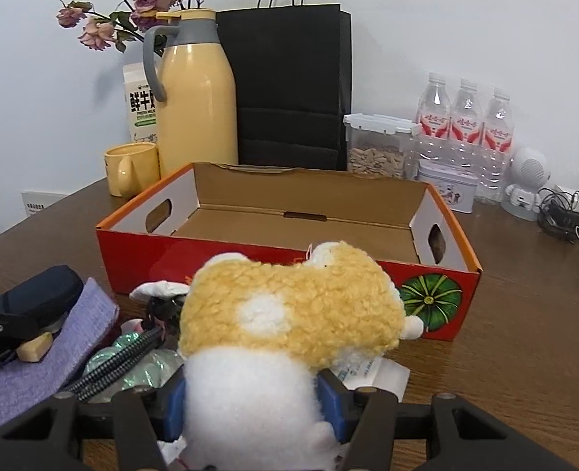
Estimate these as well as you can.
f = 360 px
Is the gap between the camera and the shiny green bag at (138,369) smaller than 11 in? Yes.
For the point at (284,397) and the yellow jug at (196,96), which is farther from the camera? yellow jug at (196,96)
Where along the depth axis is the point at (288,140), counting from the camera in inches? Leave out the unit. 25.8
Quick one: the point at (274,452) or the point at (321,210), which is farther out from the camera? point at (321,210)
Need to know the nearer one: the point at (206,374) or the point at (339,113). point at (206,374)
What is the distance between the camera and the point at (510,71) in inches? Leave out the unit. 21.9
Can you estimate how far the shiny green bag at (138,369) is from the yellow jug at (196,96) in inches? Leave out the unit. 18.3
